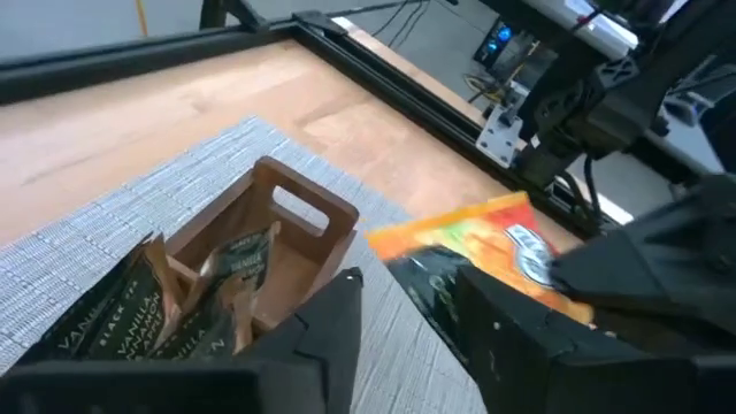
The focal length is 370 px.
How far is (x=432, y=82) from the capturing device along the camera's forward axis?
0.579 m

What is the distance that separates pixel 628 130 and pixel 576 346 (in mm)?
401

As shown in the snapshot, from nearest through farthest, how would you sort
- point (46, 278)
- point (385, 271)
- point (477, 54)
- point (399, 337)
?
point (46, 278) → point (399, 337) → point (385, 271) → point (477, 54)

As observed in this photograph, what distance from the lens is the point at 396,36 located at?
3156 mm

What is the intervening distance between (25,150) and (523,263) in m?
0.287

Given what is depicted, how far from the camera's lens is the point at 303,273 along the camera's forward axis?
248mm

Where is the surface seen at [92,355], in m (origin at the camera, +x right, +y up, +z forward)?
(-0.083, -0.043, 0.109)

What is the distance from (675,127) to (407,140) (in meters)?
0.874

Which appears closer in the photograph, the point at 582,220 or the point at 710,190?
the point at 710,190

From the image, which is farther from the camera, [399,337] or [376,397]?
[399,337]

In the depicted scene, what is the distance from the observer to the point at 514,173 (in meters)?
0.461

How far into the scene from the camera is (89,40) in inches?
61.08

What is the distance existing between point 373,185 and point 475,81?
3.297 m

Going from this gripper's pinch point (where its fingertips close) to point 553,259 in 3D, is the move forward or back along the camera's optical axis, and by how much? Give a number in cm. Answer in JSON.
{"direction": "forward", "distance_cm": 1.9}

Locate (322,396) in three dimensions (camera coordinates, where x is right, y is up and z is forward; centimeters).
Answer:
(-0.8, -2.9, 5.8)

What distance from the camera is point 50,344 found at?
0.346ft

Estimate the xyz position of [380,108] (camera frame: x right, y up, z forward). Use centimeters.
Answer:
(1.1, 12.6, 46.2)

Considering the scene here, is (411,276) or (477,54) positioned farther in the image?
(477,54)

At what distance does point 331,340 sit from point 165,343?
8.9cm

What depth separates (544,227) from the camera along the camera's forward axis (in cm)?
44.2

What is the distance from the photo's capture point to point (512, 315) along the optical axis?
0.072m

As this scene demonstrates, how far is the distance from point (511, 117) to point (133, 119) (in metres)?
0.475

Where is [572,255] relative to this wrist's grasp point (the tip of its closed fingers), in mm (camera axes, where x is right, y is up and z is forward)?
(59, 3, 19)

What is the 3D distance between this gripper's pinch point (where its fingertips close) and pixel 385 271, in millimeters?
180

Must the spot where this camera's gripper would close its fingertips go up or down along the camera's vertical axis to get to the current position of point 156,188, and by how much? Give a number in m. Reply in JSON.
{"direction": "up", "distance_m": 0.034}

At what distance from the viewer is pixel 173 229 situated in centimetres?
23.3

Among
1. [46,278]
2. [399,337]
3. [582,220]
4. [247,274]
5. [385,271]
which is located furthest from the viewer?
[582,220]
